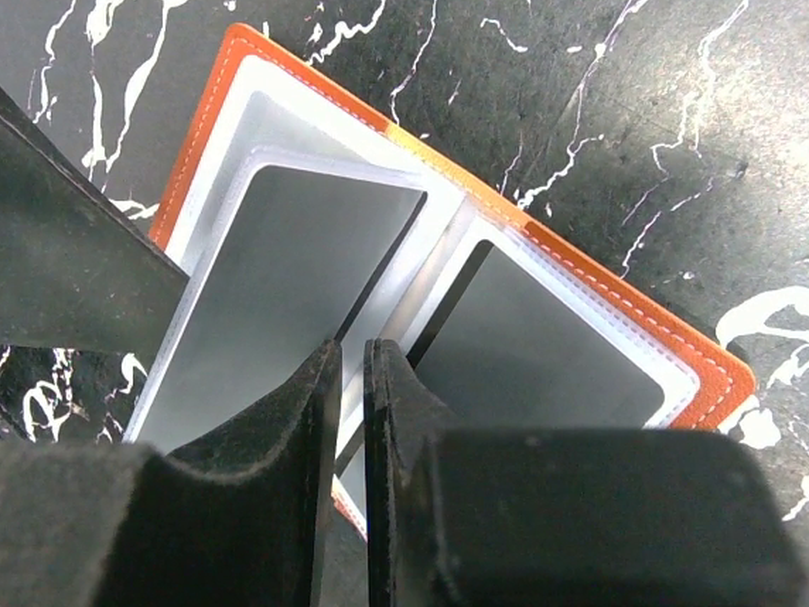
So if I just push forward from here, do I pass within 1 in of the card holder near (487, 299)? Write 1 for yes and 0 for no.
0
